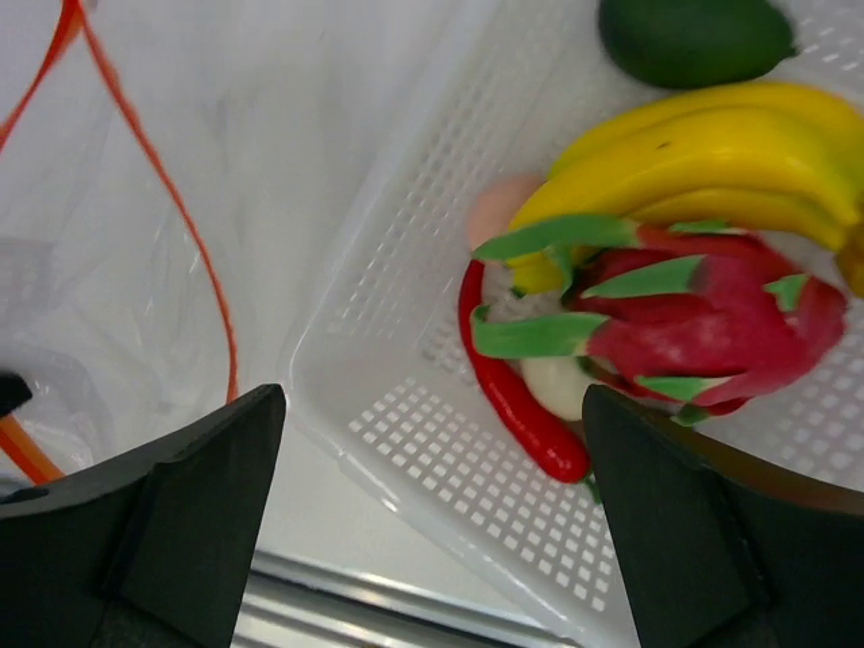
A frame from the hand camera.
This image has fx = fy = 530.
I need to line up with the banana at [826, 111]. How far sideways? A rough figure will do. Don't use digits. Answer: Right: seven inches
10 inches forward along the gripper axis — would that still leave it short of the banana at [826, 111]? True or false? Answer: False
